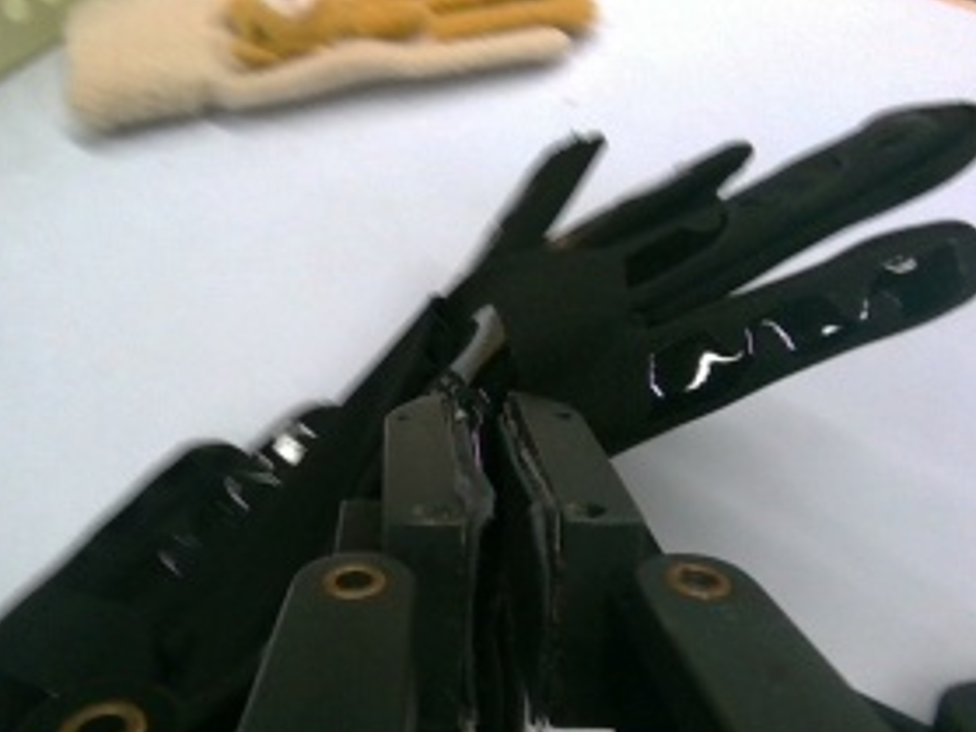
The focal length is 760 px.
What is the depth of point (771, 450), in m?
0.20
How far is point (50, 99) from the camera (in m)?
0.30
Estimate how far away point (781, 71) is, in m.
0.28
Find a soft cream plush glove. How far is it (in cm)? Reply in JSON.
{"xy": [159, 68], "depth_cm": 27.0}
